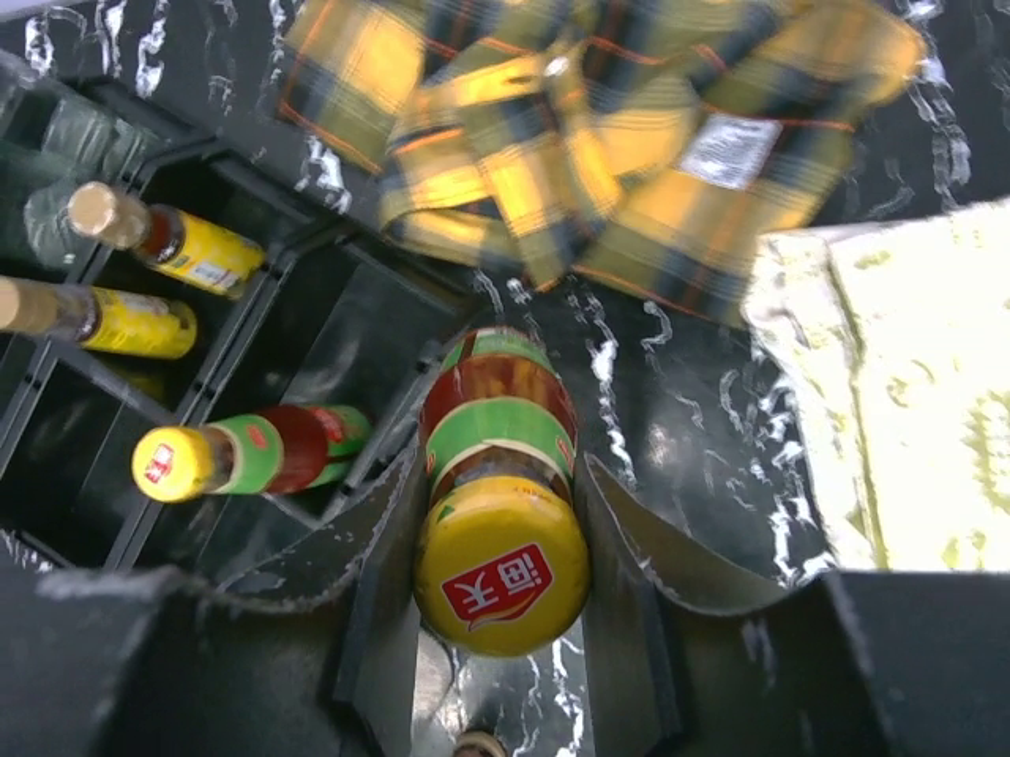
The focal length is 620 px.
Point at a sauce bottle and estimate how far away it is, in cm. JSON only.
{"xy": [177, 243], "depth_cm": 37.0}
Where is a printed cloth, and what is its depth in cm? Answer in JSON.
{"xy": [889, 347], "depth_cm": 36.2}
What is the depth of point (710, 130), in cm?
38.4
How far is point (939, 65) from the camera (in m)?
0.387
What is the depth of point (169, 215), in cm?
36.7
